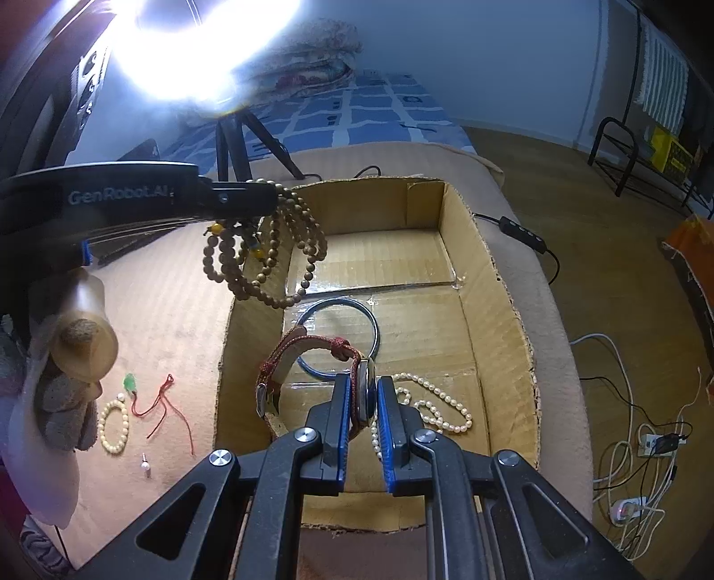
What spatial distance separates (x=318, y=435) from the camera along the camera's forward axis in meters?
0.079

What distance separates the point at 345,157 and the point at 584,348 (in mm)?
685

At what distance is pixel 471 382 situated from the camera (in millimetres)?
187

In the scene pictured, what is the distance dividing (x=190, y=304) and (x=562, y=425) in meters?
0.379

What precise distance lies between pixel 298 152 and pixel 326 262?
30.4cm

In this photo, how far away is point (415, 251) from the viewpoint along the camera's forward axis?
0.851 feet

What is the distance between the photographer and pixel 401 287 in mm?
239

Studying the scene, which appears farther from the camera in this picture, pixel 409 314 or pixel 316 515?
pixel 409 314

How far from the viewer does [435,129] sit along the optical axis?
1.581 ft

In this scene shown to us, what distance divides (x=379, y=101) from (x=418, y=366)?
0.804 m

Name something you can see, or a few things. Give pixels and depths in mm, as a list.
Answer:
- box (500, 286): 165 mm
- watch (341, 348): 128 mm

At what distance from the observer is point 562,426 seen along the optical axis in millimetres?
166

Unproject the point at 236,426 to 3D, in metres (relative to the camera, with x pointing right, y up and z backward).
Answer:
(-0.075, -0.071, -0.145)

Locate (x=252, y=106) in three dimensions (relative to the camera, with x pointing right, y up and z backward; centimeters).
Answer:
(-40.6, 77.1, -77.3)

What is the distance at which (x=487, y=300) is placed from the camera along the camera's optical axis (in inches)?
7.15

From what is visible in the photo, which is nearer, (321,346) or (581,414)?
(321,346)

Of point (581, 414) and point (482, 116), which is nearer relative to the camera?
point (581, 414)

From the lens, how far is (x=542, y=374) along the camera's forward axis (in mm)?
195
